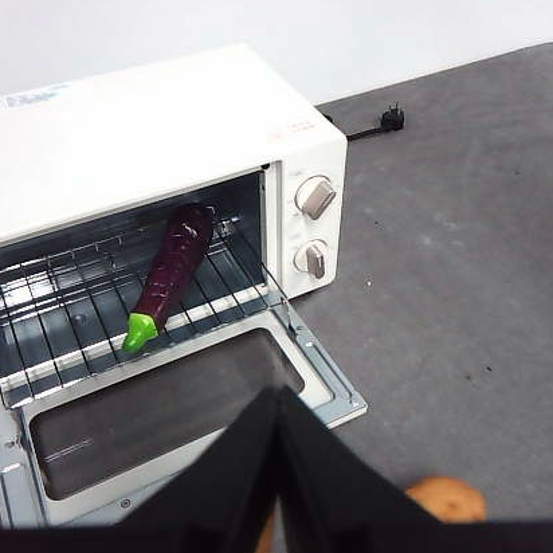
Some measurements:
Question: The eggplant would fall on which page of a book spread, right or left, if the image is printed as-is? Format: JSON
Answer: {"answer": "left"}

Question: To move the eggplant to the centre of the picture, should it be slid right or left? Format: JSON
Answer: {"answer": "right"}

